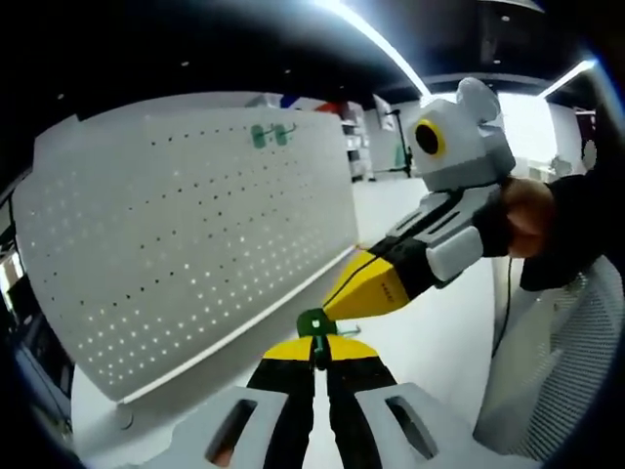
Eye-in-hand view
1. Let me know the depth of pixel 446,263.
Looks like 9.0 centimeters.
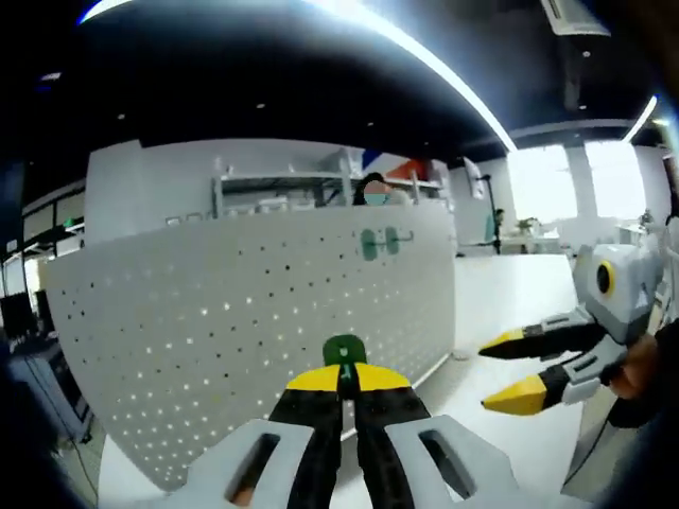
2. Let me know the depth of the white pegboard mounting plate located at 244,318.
Looks like 22.1 centimeters.
